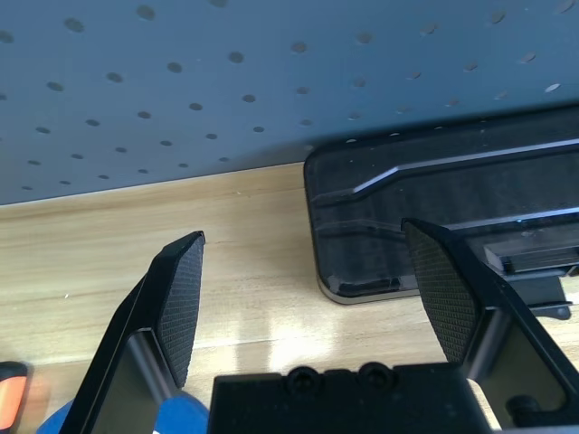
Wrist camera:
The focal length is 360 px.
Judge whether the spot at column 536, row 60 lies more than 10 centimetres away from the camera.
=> Yes.
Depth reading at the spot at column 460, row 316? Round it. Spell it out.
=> Nine centimetres.
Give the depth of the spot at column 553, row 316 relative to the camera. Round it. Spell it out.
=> Twenty centimetres.
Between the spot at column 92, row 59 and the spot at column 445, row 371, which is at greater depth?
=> The spot at column 92, row 59.
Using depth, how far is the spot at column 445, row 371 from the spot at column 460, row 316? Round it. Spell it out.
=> Three centimetres.
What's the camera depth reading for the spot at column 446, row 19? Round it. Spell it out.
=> Seventeen centimetres.
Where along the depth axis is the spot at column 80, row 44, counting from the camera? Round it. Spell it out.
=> Sixteen centimetres.
